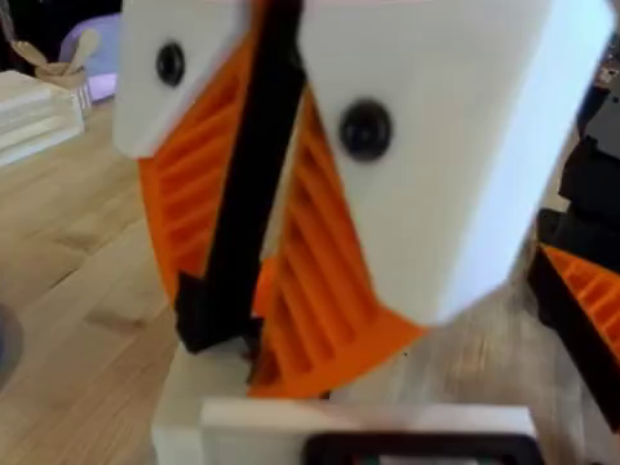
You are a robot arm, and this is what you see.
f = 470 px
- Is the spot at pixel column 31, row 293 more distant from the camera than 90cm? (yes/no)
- no
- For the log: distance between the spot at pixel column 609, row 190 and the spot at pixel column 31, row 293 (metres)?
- 0.47m
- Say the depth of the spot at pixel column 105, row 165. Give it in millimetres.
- 554mm
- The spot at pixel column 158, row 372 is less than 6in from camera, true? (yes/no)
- no
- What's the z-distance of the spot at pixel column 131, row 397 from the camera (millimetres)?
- 317mm
